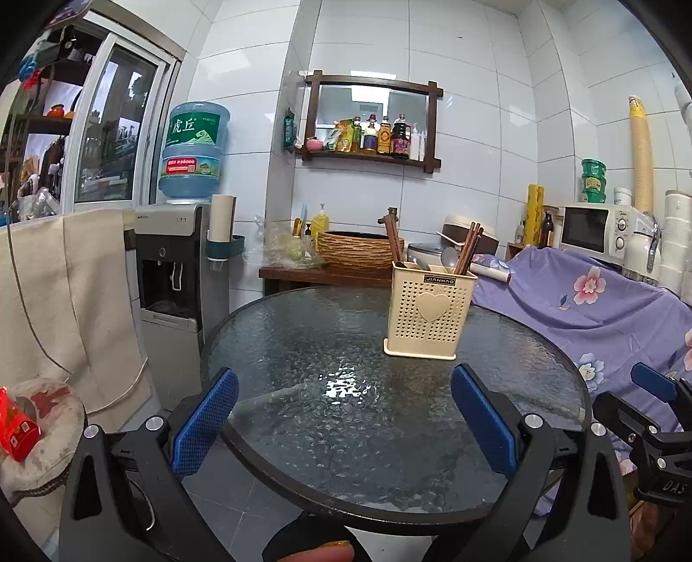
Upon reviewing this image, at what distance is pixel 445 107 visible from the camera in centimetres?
119.2

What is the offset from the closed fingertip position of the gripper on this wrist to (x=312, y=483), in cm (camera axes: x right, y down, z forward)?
(-3.0, 14.4, 6.7)

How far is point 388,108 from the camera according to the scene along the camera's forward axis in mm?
1226

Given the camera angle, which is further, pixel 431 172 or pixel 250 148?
pixel 431 172

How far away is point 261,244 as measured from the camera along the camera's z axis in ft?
3.469

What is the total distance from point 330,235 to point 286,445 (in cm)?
89.5

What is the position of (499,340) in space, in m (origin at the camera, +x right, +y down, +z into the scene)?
(0.358, 0.115, 0.535)

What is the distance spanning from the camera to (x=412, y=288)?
1.361 ft

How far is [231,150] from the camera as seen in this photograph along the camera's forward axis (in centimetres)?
95.1

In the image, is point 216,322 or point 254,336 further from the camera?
point 216,322

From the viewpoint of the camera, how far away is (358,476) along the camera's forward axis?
0.210 m

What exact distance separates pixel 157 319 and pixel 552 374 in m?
1.251

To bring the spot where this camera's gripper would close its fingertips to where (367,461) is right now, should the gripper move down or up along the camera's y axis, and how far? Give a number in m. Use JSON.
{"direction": "down", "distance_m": 0.139}

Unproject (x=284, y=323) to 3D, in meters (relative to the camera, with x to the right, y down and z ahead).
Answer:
(-0.130, 0.069, 0.550)

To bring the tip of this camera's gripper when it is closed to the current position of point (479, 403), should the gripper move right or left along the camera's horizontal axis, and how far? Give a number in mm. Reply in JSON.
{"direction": "right", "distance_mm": 49}

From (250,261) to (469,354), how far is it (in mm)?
878

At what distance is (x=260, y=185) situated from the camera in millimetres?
994

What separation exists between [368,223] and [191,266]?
0.935m

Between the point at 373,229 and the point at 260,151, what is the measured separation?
2.388ft

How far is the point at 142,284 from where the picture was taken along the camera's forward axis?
0.828m

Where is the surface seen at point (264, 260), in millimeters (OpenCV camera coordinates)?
(-328, -122, 1027)

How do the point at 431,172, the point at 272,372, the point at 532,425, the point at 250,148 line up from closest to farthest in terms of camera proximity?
the point at 532,425 → the point at 272,372 → the point at 250,148 → the point at 431,172

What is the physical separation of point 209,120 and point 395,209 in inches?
38.36

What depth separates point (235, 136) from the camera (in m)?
0.933

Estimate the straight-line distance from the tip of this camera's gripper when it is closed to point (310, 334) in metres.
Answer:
0.389

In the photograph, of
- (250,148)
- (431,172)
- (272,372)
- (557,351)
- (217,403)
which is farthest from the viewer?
(431,172)

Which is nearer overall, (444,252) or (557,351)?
(557,351)
